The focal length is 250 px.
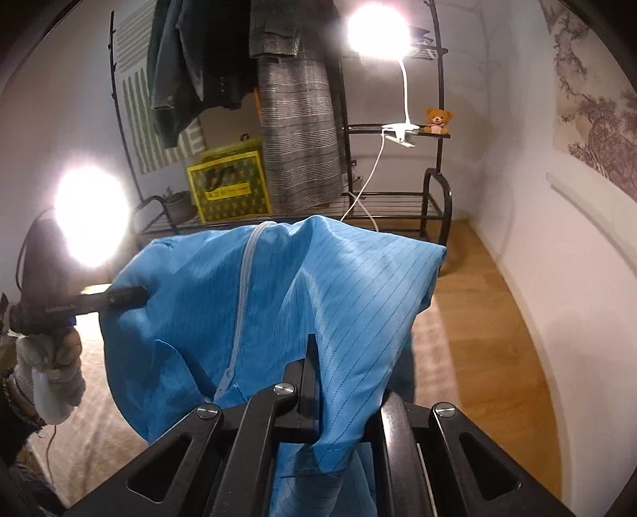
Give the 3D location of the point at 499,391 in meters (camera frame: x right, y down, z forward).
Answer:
(0.536, 0.350, 0.524)

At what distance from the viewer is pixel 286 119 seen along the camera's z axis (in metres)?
0.587

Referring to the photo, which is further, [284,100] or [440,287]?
[440,287]

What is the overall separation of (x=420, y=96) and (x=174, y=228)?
1.352 metres

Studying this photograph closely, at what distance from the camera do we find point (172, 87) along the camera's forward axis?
1.561 feet

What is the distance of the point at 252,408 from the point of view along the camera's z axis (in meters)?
0.069

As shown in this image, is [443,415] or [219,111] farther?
[219,111]

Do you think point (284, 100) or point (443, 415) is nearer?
point (443, 415)

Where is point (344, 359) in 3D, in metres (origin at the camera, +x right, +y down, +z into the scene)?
(0.009, 0.032, 0.088)

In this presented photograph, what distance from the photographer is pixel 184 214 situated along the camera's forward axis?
108.3 centimetres

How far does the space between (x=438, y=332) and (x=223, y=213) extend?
905mm

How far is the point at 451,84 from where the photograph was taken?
781mm

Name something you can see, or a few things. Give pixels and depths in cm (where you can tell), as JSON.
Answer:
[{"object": "black clothes rack", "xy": [438, 190]}, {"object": "white zipper", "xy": [245, 286]}, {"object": "clip lamp", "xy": [399, 133], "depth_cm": 60.4}, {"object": "small teddy bear", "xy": [438, 121], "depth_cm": 62.4}, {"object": "yellow-green box", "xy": [230, 187], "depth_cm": 87.5}]

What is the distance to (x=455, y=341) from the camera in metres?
0.698

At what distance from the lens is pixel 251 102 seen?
0.888 metres

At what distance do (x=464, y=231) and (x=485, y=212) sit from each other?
0.610ft

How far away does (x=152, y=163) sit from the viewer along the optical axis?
2.900ft

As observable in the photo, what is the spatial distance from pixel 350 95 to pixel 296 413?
1.226 m
